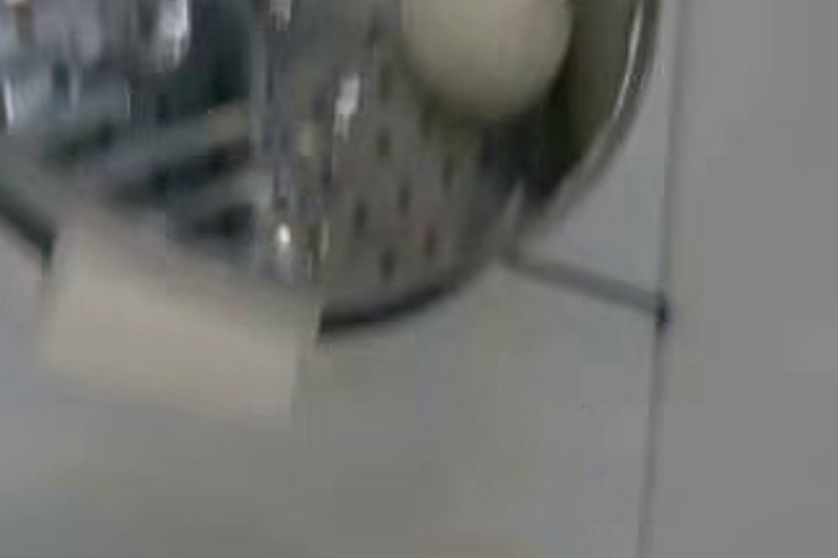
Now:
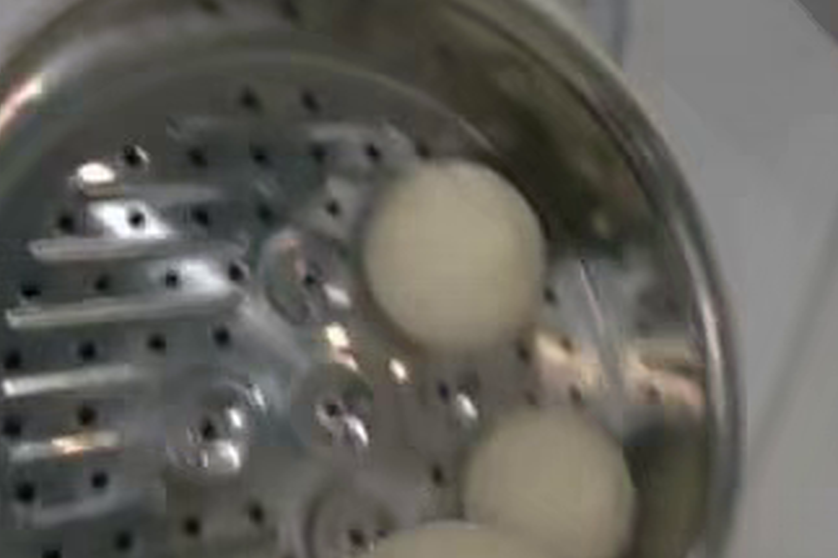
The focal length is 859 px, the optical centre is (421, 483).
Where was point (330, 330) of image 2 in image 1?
out of view
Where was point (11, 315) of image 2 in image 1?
out of view
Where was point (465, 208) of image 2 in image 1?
out of view
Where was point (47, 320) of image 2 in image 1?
out of view
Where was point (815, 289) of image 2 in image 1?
out of view
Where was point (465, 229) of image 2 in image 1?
out of view
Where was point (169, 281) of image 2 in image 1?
out of view
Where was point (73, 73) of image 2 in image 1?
out of view
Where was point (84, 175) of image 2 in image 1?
out of view
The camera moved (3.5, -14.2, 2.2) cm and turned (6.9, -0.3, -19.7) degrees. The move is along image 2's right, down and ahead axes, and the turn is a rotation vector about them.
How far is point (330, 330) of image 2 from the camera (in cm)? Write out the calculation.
Match in image 1: out of view, so can't triangulate
Estimated depth ≈ 34.8 cm
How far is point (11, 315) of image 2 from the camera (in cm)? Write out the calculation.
Match in image 1: out of view, so can't triangulate
Estimated depth ≈ 29.3 cm
